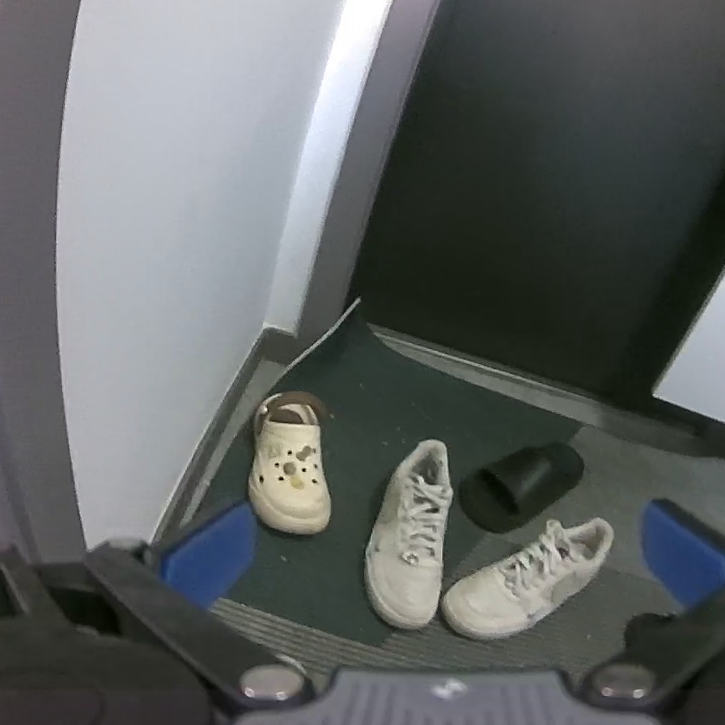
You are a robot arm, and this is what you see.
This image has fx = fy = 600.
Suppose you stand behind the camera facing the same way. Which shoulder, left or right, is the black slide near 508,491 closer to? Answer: right
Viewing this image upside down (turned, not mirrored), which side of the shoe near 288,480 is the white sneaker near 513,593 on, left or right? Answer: left
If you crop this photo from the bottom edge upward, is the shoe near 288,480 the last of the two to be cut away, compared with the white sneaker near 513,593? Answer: yes
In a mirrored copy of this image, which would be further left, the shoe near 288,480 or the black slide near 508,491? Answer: the black slide
